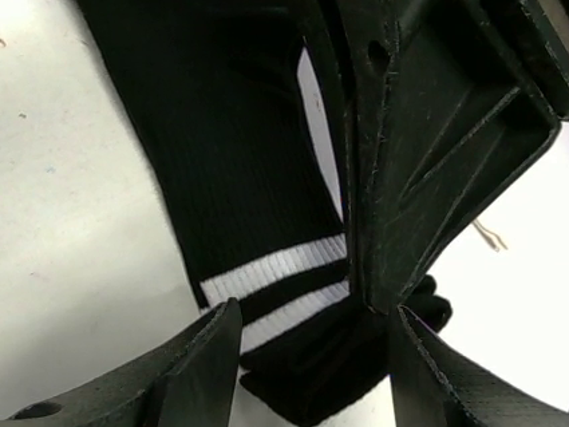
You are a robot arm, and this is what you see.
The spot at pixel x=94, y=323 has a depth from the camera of 15.0cm.
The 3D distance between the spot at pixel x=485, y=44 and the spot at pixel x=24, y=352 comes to 14.4cm.
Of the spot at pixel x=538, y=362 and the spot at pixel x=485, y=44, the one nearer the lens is the spot at pixel x=485, y=44.
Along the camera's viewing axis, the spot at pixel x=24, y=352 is 13.8cm out.
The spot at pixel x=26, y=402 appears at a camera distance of 13.4cm.
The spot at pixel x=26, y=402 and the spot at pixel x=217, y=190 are 8.5cm apart.
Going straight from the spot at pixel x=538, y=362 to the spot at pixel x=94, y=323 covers 24.4cm.
